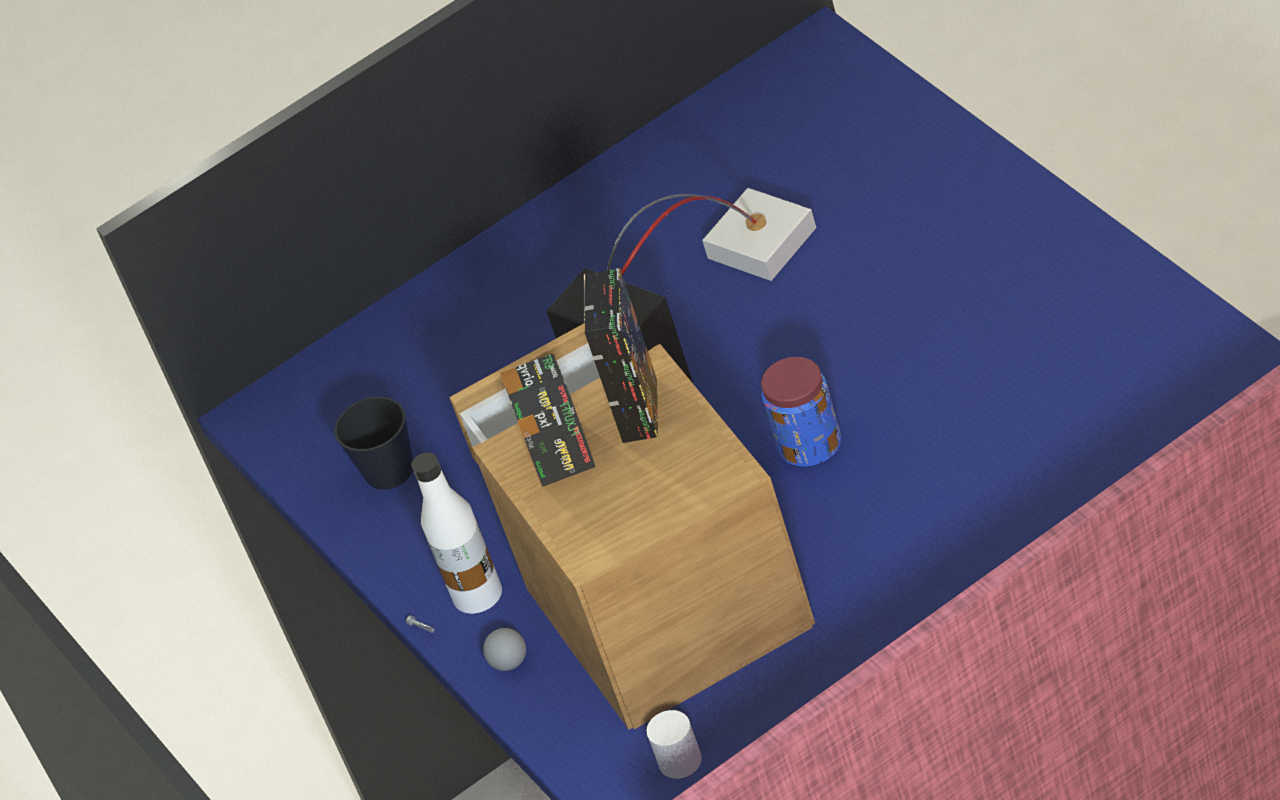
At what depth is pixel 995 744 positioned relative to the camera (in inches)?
160.98

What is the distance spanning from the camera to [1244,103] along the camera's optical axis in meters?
6.050

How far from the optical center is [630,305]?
13.820 feet

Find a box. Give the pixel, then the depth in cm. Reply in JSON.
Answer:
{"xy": [548, 419], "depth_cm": 417.3}

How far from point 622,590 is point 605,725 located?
0.223 meters

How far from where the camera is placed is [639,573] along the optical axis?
13.633 feet

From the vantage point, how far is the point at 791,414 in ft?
14.567

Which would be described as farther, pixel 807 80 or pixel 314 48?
pixel 314 48

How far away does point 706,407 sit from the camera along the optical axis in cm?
426.3

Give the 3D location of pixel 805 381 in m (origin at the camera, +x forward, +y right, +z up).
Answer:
(4.442, 0.191, 0.021)

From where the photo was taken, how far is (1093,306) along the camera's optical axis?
180.36 inches

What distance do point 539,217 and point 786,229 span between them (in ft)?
1.162

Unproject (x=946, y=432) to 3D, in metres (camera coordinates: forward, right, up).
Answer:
(4.497, 0.358, -0.038)

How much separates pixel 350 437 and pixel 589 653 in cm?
52.1

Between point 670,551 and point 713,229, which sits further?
point 713,229

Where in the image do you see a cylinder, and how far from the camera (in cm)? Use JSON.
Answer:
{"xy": [674, 744], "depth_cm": 419.6}

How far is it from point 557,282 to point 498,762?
93.4 cm

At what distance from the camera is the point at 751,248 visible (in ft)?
15.521
